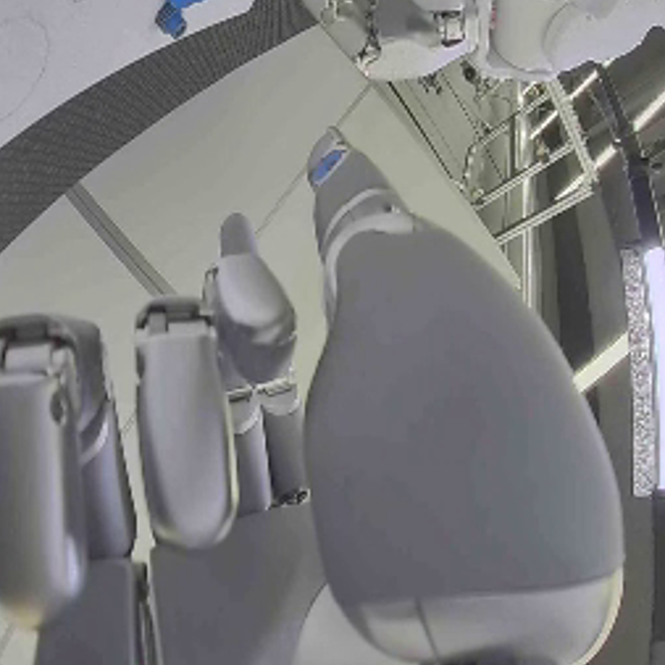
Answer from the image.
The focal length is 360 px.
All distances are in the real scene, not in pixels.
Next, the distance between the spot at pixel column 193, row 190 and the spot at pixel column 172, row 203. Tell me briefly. Best guess: 2.8 inches.
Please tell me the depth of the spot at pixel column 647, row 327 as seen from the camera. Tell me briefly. Depth: 18.7 inches.
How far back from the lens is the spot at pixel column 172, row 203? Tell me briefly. It's about 34.7 inches away.
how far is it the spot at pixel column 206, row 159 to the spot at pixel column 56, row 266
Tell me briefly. 18.8 inches
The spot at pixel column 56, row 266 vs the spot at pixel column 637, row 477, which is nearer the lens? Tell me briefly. It's the spot at pixel column 637, row 477.
